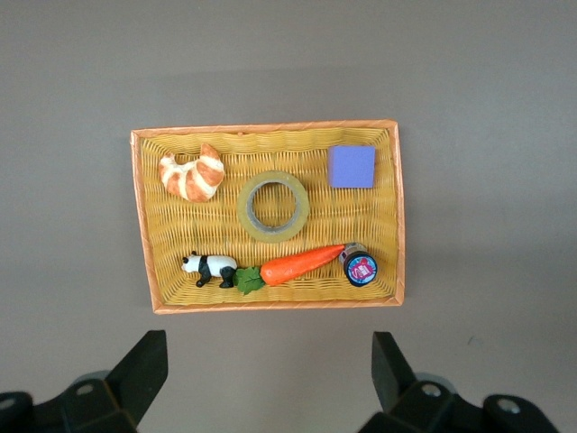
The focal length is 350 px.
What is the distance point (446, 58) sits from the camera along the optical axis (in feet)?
1.83

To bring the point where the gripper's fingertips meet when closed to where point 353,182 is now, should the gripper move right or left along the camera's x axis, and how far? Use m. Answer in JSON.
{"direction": "right", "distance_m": 0.102}

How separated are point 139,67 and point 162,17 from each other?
0.281ft

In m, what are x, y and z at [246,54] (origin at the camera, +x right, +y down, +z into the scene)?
(-0.072, -0.265, 0.556)

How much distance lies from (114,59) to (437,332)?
713mm

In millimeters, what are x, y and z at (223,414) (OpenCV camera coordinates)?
(-125, 356, 637)

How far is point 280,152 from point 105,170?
29.3cm

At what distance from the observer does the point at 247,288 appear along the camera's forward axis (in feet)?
1.84

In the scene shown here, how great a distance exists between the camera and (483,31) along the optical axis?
552 millimetres

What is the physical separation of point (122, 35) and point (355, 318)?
60.7cm

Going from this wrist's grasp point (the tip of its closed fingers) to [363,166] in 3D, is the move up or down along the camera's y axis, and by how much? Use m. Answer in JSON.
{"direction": "up", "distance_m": 0.141}

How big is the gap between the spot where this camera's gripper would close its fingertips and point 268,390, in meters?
0.53

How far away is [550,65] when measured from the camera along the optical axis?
1.835ft

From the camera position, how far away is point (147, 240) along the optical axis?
534 millimetres

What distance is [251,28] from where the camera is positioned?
0.55 m

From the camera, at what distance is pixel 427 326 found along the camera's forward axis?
616 millimetres

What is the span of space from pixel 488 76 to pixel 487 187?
0.589ft

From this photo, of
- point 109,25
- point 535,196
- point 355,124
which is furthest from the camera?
point 535,196

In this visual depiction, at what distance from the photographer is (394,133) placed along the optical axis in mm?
507

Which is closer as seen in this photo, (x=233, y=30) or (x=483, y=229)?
(x=233, y=30)

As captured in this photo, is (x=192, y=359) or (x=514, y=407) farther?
(x=192, y=359)

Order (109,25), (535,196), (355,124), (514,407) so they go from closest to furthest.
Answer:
(514,407) < (355,124) < (109,25) < (535,196)

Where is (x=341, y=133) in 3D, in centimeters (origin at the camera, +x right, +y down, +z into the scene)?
(7.5, -13.1, 52.8)

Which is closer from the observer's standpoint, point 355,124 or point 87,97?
point 355,124

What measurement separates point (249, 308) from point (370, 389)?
0.28m

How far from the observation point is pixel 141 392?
4.97 inches

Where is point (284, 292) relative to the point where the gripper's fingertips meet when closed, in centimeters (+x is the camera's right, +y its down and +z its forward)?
(-0.1, 5.6, 40.6)
